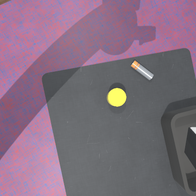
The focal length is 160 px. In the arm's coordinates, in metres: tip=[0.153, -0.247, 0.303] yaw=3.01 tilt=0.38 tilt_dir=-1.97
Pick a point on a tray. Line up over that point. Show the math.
Tray: pixel (182, 124)
Spot straight below the gripper: (91, 110)
Offset right in the picture: about 0.194 m
Offset up in the picture: about -0.034 m
Picture right, in the arm's axes = (cos(yaw), sin(yaw)) = (cos(3.01), sin(3.01)) = (-0.991, 0.131)
Picture up, in the arm's axes = (-sin(yaw), cos(yaw)) = (-0.131, -0.991)
Move = offset right * picture right + offset up * picture up = 0.194 * (-0.991, 0.131) + (-0.034) * (-0.131, -0.991) = (-0.188, 0.059) m
Target = tip + move = (0.153, -0.247) + (-0.188, 0.059) = (-0.035, -0.188) m
Distance to move = sqrt((-0.188)^2 + 0.059^2) = 0.197 m
Lined up before the move (within 0.02 m)? 0.197 >= 0.02, so no
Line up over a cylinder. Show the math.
Cylinder: pixel (116, 97)
Spot straight below the gripper: (91, 110)
Offset right in the picture: about 0.046 m
Offset up in the picture: about 0.026 m
Picture right, in the arm's axes = (cos(yaw), sin(yaw)) = (cos(3.01), sin(3.01)) = (-0.991, 0.131)
Picture up, in the arm's axes = (-sin(yaw), cos(yaw)) = (-0.131, -0.991)
Move = offset right * picture right + offset up * picture up = 0.046 * (-0.991, 0.131) + 0.026 * (-0.131, -0.991) = (-0.049, -0.020) m
Target = tip + move = (0.153, -0.247) + (-0.049, -0.020) = (0.104, -0.267) m
Distance to move = sqrt((-0.049)^2 + (-0.020)^2) = 0.053 m
Lined up before the move (within 0.02 m)? 0.053 >= 0.02, so no
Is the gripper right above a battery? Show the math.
Battery: pixel (142, 70)
Spot straight below the gripper: (91, 110)
Offset right in the picture: about 0.103 m
Offset up in the picture: about 0.081 m
Picture right, in the arm's axes = (cos(yaw), sin(yaw)) = (cos(3.01), sin(3.01)) = (-0.991, 0.131)
Picture up, in the arm's axes = (-sin(yaw), cos(yaw)) = (-0.131, -0.991)
Move = offset right * picture right + offset up * picture up = 0.103 * (-0.991, 0.131) + 0.081 * (-0.131, -0.991) = (-0.113, -0.067) m
Target = tip + move = (0.153, -0.247) + (-0.113, -0.067) = (0.040, -0.314) m
Distance to move = sqrt((-0.113)^2 + (-0.067)^2) = 0.131 m
Lined up (within 0.02 m)? 0.131 >= 0.02, so no
